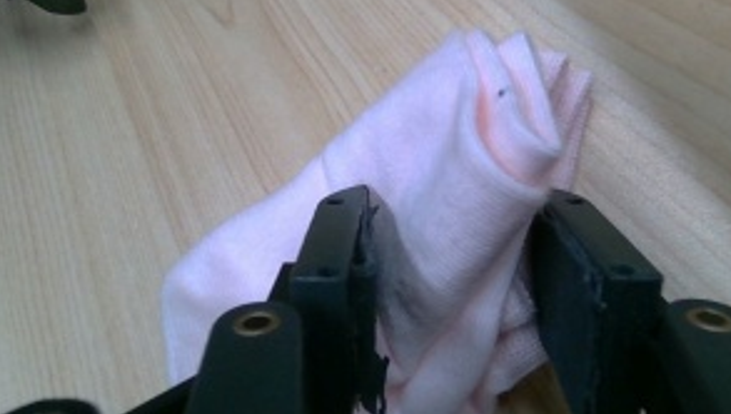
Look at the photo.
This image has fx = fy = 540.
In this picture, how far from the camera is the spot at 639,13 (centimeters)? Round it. 12 centimeters
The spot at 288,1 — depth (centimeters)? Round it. 17 centimeters
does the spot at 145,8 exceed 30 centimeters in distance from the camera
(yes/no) no
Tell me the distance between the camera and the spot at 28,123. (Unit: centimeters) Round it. 19 centimeters
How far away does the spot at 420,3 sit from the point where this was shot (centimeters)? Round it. 15 centimeters
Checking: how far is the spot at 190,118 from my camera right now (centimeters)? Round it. 16 centimeters
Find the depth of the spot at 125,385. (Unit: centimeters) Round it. 13 centimeters
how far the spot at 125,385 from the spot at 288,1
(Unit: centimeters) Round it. 12 centimeters
